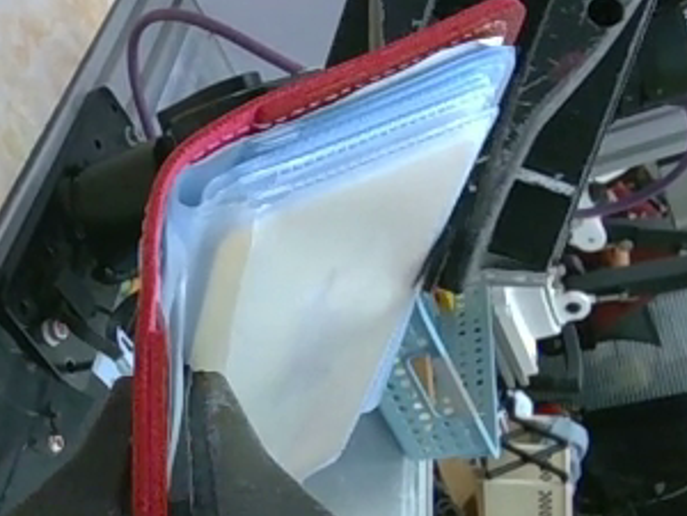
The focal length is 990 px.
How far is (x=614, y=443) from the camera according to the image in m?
4.718

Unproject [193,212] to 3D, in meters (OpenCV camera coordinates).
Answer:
(-0.021, -0.006, 0.136)

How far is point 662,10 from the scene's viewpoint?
1.041ft

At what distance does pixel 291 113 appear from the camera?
0.140 m

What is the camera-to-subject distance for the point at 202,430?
0.395ft

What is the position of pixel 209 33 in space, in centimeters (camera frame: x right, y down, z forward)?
(-10.9, -17.8, 78.3)

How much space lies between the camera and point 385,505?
0.869 meters

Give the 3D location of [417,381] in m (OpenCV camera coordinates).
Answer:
(0.059, 0.106, 0.872)

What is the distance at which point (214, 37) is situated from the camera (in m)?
0.793

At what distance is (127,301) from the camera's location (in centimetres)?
53.0

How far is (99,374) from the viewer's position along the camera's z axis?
1.630 ft

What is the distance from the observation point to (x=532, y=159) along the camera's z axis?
0.247 metres
